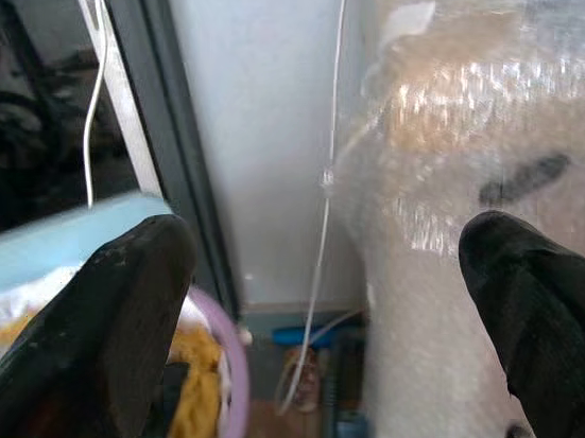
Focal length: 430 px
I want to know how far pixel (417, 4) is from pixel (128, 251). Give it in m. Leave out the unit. 0.26
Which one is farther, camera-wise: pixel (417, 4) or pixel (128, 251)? pixel (417, 4)
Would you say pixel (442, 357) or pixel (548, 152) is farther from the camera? pixel (442, 357)
